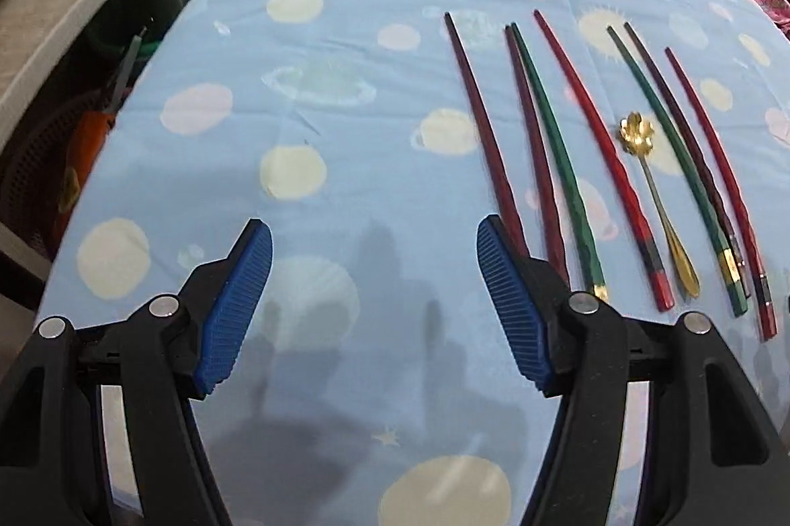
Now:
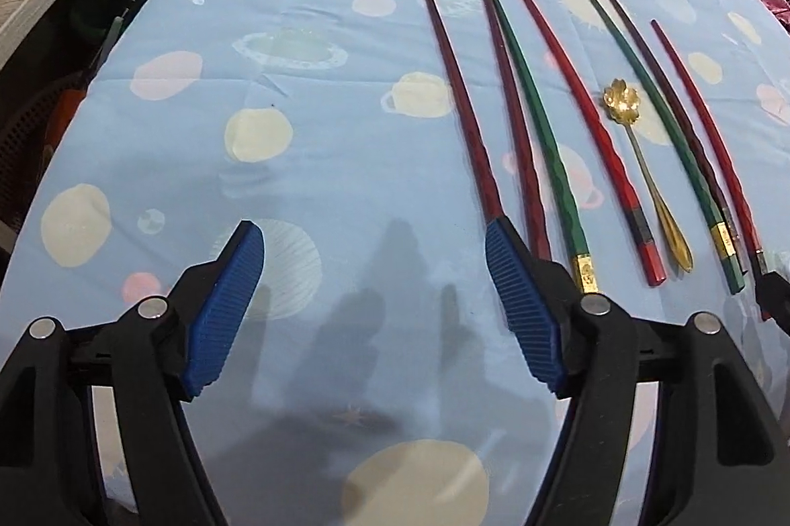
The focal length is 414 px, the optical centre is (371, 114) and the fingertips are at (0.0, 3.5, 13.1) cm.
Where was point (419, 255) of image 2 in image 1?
[448, 291]
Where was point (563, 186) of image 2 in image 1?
[581, 220]
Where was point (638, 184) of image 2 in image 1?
[651, 215]
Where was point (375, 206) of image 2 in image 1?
[406, 244]
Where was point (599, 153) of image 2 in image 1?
[615, 186]
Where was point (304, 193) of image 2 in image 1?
[338, 230]
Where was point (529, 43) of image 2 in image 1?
[550, 77]
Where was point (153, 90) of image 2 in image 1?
[184, 124]
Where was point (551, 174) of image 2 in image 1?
[571, 208]
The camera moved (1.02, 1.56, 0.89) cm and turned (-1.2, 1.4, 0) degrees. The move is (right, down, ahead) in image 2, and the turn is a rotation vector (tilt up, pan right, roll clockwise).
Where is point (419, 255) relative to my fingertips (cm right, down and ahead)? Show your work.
Same point in image 1: (448, 291)
Lens distortion: too large to triangulate
Depth ≈ 16.2 cm
Right of the camera ≈ 1.9 cm
Down from the camera ≈ 5.8 cm
From the fingertips = (right, down, depth) - fingertips = (1.9, 5.8, 16.2) - (0.0, 3.5, 13.1) = (1.9, 2.3, 3.1) cm
Would closing now pinch that exact spot? no
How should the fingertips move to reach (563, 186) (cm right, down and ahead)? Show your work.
Same point in image 1: (581, 220)
Lens distortion: too large to triangulate
Depth ≈ 17.8 cm
Right of the camera ≈ 9.0 cm
Down from the camera ≈ 3.4 cm
From the fingertips = (right, down, depth) - fingertips = (9.0, 3.4, 17.8) - (0.0, 3.5, 13.1) = (9.0, -0.1, 4.7) cm
Would closing now pinch that exact spot? no
